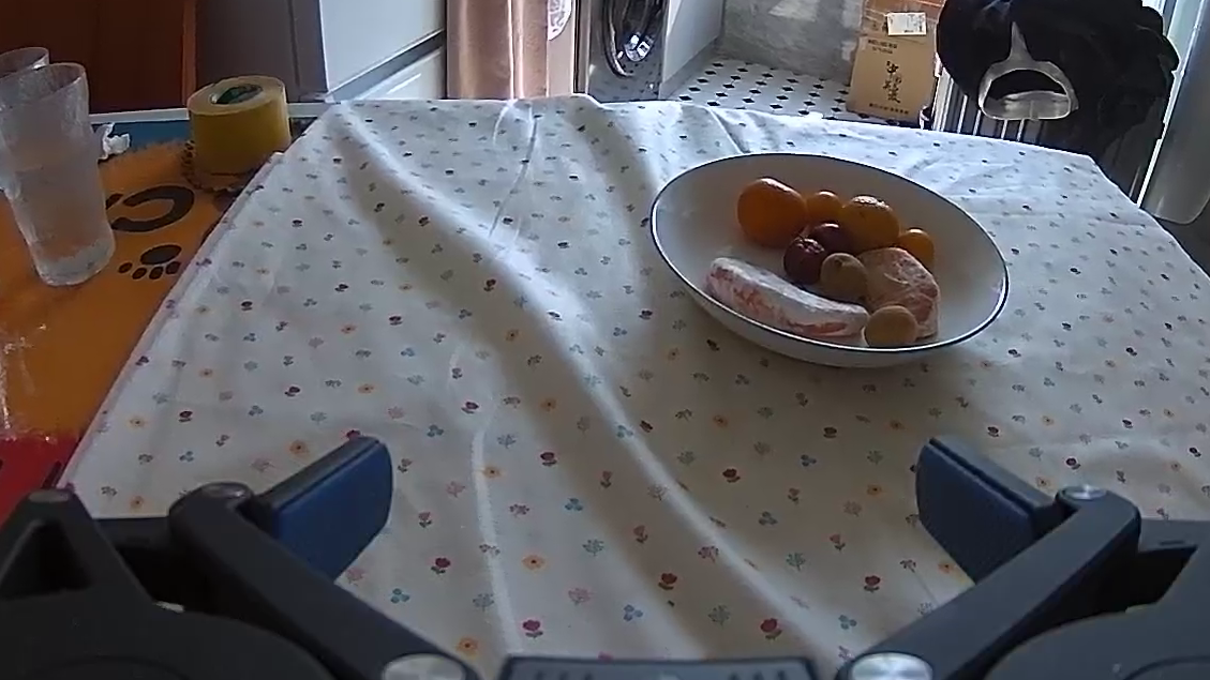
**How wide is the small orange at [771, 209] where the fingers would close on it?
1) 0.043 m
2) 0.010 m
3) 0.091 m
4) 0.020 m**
1) 0.043 m

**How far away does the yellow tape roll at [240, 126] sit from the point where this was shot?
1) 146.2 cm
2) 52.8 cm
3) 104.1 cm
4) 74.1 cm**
2) 52.8 cm

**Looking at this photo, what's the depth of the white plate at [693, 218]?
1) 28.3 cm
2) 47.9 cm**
2) 47.9 cm

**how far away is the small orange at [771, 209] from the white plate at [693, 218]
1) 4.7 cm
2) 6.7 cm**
1) 4.7 cm

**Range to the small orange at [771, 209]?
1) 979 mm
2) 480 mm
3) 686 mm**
2) 480 mm

